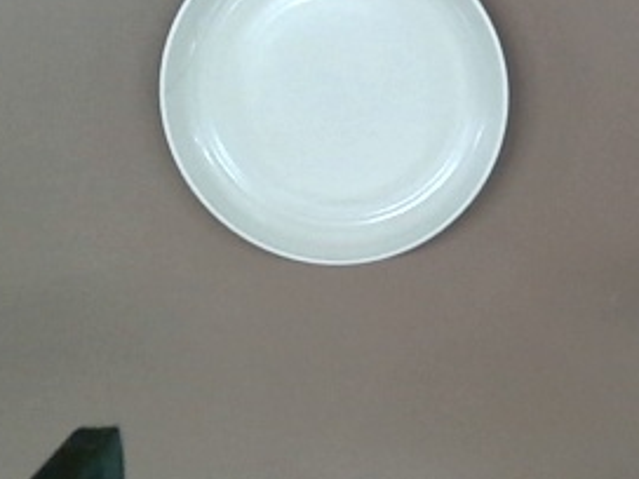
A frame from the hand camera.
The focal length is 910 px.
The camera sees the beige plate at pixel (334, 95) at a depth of 54 cm.
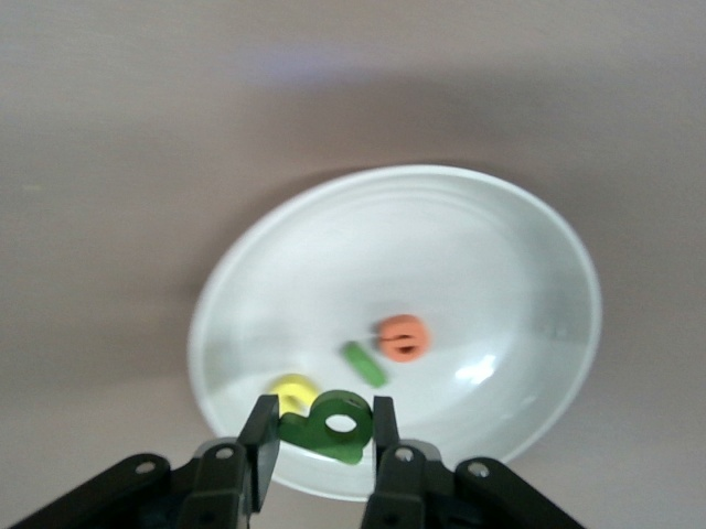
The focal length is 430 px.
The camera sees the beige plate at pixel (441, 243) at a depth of 20 cm.
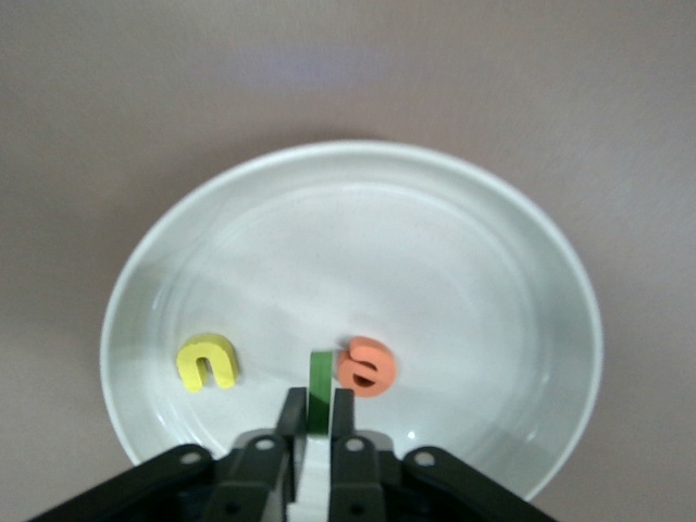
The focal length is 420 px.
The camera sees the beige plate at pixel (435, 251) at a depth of 17 cm.
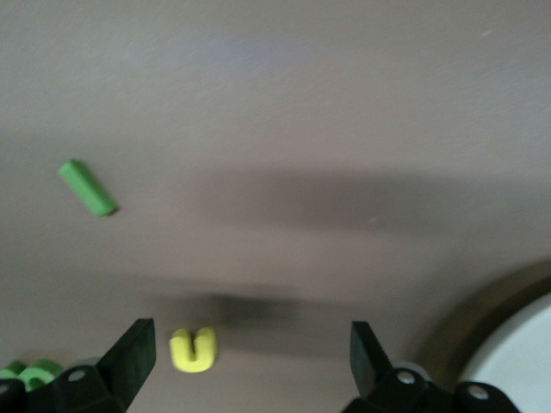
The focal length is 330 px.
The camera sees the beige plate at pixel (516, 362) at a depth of 19 cm.
